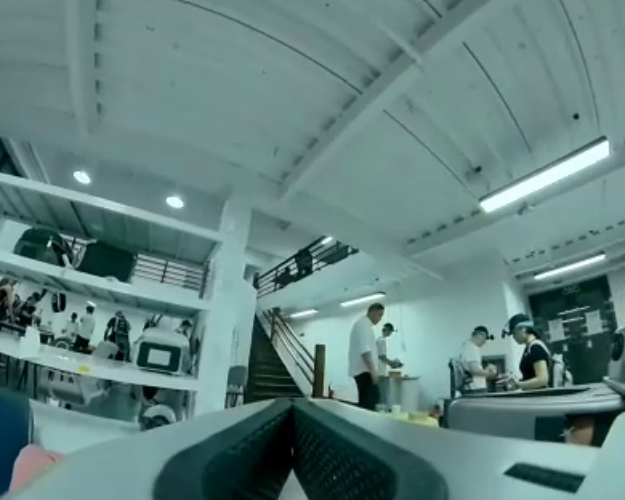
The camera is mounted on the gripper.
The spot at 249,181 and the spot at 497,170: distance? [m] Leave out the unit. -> 2.353
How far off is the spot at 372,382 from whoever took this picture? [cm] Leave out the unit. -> 230.9
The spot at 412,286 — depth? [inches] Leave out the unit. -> 167.0
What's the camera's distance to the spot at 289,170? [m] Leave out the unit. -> 2.258
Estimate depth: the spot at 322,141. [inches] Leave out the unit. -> 73.3
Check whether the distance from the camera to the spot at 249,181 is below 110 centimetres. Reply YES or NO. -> NO.
